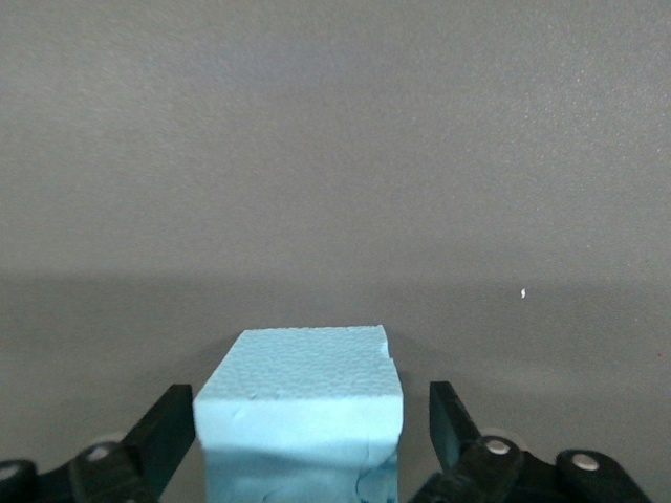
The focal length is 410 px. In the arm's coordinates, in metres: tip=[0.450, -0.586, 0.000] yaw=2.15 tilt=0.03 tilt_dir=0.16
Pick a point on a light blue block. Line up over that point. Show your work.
Light blue block: pixel (299, 409)
Where the gripper would land: (313, 409)
Gap right in the picture ≈ 0.000 m
Gap up in the picture ≈ 0.026 m
Picture right, in the arm's axes = (cos(yaw), sin(yaw)) = (cos(2.15), sin(2.15)) = (-0.547, 0.837)
Picture up, in the arm's axes = (-sin(yaw), cos(yaw)) = (-0.837, -0.547)
Move = gap right × picture right + gap up × picture up = 0.000 × (-0.547, 0.837) + 0.026 × (-0.837, -0.547) = (-0.022, -0.014) m
Target = tip + move = (0.450, -0.586) + (-0.022, -0.014) = (0.428, -0.600) m
Distance to move = √((-0.022)² + (-0.014)²) = 0.026 m
Lined up already (within 0.02 m)? 0.026 ≥ 0.02, so no
